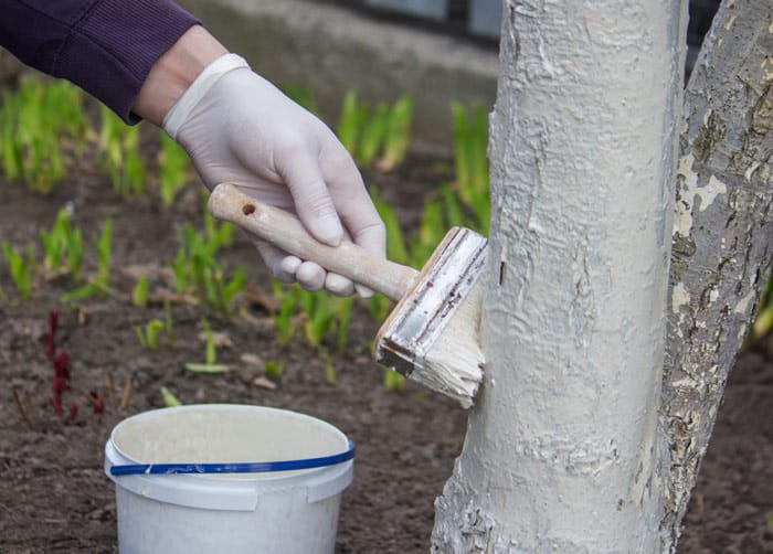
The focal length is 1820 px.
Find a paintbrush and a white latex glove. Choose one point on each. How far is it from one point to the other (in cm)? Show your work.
Paintbrush: at (419, 296), depth ≈ 114.4 cm
White latex glove: at (276, 164), depth ≈ 125.1 cm
Difference in the image plane ≈ 13.1 cm
Depth difference = 125.1 - 114.4 = 10.7 cm
Distance = √(difference in the image plane² + depth difference²) = √(13.1² + 10.7²) = 16.9 cm
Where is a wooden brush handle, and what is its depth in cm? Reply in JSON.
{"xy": [308, 245], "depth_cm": 121.4}
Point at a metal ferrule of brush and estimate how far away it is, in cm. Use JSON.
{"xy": [432, 301], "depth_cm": 114.2}
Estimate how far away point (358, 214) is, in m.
1.298
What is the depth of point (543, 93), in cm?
106.7
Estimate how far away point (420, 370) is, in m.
1.124
